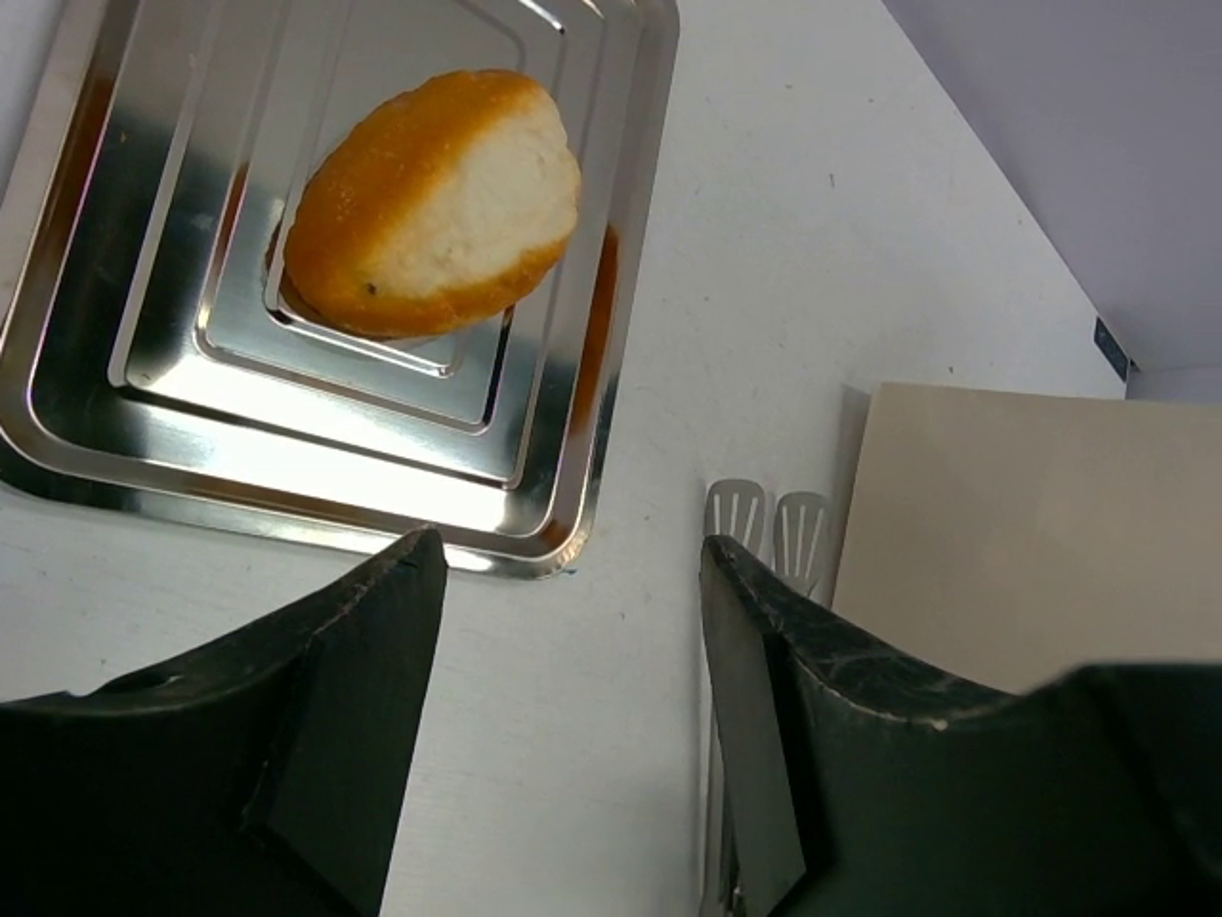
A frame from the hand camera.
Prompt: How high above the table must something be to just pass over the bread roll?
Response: 6.3 centimeters

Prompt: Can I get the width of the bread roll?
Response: 9.1 centimeters

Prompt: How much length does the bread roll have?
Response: 13.0 centimeters

